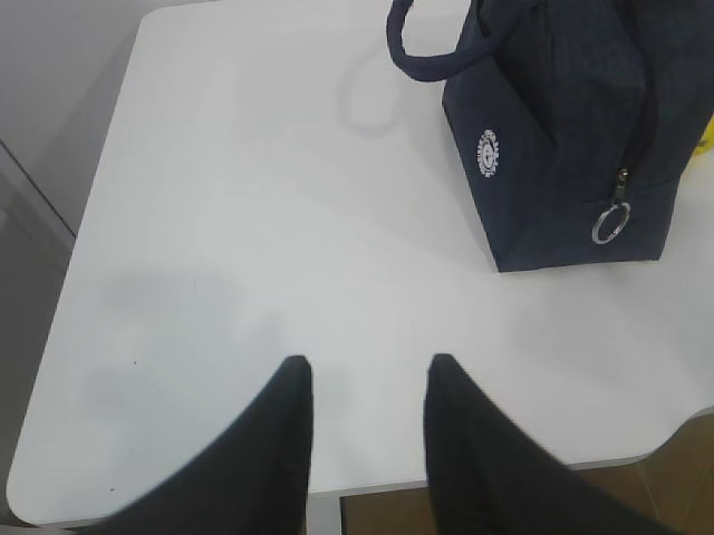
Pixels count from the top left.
1. Which side of the gripper, left or right, faces toward the white logo in the camera image?
Right
2. To slide the lunch bag @ column 578, row 100 away from the centre of the photo, which side of it should I push, right or left?
Left
